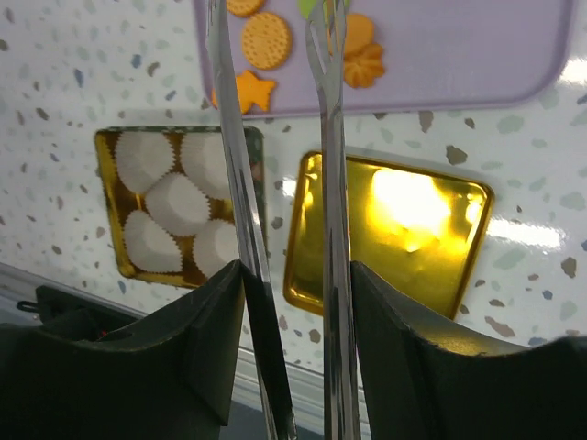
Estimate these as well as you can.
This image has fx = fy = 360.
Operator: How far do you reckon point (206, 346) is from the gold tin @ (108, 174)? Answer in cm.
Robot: 37.0
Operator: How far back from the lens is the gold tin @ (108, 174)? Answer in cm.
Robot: 39.3
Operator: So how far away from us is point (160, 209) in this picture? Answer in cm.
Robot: 39.7
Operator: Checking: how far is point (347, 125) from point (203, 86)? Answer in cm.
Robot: 15.6
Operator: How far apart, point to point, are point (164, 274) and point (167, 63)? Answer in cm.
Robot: 23.3
